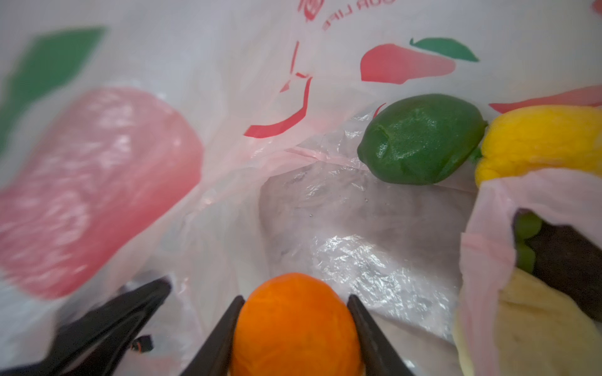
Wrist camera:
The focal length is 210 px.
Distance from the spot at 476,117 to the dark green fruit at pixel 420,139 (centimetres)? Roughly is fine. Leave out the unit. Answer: 4
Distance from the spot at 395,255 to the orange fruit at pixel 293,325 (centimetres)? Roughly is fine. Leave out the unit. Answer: 15
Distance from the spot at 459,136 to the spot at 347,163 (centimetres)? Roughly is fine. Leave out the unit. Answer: 10
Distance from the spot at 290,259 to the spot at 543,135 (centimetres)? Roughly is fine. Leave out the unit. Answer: 21
